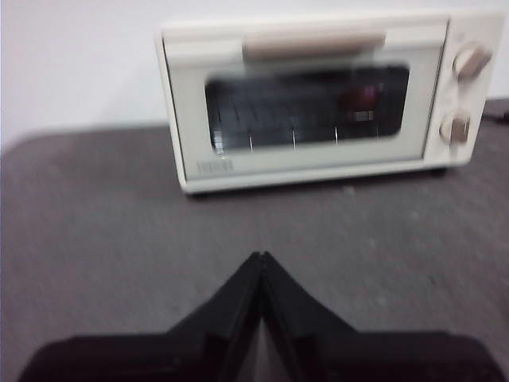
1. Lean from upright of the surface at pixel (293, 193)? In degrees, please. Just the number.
90
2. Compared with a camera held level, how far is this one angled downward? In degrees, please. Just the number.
29
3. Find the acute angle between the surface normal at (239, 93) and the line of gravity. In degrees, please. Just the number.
86
